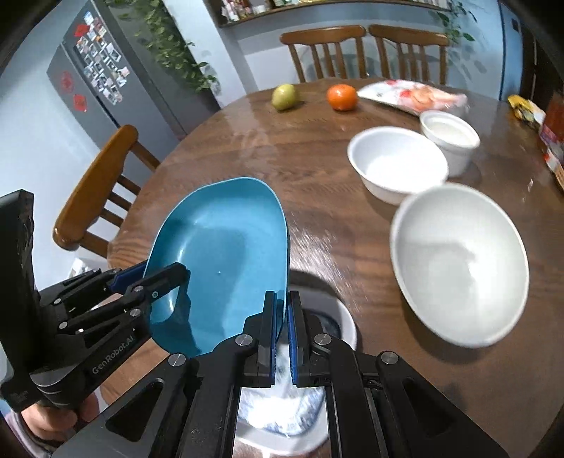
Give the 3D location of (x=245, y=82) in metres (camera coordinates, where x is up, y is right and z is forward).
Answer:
(1.019, -0.220, 1.111)

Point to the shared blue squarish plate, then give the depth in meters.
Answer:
(226,247), 0.164 meters

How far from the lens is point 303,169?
298 millimetres

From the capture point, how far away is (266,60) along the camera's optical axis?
1033 millimetres

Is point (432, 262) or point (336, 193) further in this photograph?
point (336, 193)

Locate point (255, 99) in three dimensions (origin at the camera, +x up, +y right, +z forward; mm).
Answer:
(398, -70, 515)

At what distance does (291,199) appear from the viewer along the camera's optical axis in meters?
0.273

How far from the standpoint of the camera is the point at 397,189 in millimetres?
177

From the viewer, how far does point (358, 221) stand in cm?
22.9

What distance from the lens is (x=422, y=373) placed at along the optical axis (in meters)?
0.132

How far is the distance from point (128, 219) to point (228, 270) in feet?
1.251

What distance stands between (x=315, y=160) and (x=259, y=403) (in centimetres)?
31.2

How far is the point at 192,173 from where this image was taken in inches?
15.24

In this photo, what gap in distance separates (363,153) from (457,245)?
0.152 metres

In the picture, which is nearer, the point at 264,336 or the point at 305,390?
the point at 264,336

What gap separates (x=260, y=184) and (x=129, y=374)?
0.983 feet

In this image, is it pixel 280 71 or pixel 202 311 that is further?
pixel 280 71

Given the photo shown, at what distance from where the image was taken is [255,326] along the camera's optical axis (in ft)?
0.299
